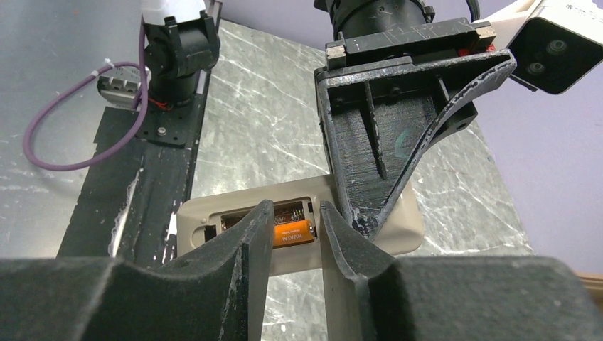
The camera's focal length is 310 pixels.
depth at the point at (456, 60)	6.0 in
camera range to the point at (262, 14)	27.3 in
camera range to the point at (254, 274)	3.8 in
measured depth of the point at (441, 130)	7.6 in
